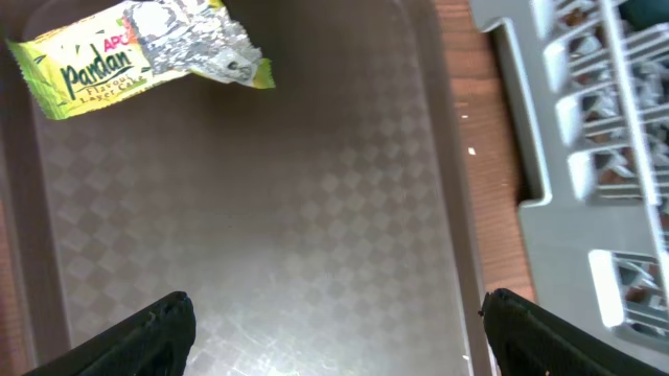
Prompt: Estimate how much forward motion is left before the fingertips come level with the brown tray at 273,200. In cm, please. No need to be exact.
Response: 14 centimeters

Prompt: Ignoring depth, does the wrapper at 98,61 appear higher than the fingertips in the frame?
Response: yes

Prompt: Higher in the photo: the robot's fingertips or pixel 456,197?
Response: pixel 456,197

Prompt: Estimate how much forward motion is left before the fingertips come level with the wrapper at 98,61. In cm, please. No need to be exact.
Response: 15 centimeters

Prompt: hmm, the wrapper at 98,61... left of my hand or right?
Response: left

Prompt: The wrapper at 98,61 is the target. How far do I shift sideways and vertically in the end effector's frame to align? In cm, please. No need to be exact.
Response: left: 15 centimeters, up: 5 centimeters

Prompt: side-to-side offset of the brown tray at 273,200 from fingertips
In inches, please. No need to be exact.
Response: left: 2 inches

